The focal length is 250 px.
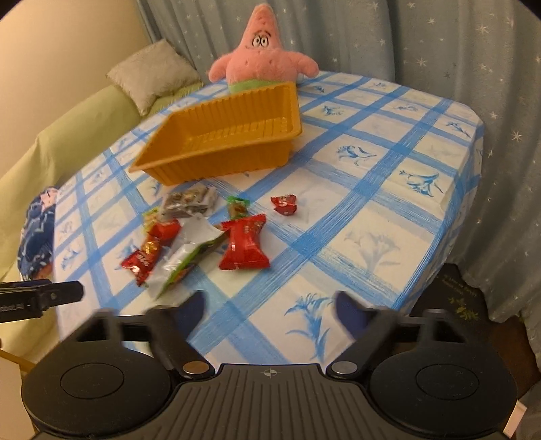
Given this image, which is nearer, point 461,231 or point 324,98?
point 324,98

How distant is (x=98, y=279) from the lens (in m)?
0.302

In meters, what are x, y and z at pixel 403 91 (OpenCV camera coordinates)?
(0.331, -0.353, 0.488)

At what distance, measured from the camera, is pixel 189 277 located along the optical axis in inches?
10.76

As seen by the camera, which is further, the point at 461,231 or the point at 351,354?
the point at 461,231

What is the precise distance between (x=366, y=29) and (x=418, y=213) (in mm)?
553

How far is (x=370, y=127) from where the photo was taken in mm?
393

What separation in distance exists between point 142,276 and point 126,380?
0.856 ft

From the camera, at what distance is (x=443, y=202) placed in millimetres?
258

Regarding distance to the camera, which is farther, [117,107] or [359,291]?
[117,107]

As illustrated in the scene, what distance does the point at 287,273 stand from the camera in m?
0.251

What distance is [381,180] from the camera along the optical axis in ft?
0.999

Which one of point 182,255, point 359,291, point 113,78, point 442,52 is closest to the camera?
point 359,291

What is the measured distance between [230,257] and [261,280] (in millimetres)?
39

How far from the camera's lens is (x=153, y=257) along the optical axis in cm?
29.0

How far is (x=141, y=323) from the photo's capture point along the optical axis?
7.9cm

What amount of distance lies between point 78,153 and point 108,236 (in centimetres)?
119.7

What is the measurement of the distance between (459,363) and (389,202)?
26.1 centimetres

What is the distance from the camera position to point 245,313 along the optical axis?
0.760 feet

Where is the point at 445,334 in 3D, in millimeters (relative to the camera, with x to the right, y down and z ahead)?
(62, 35, 68)

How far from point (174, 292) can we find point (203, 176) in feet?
0.651

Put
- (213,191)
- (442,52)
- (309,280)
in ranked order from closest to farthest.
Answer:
(309,280) < (213,191) < (442,52)

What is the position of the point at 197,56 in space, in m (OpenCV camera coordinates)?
(-0.399, -0.983, 1.107)
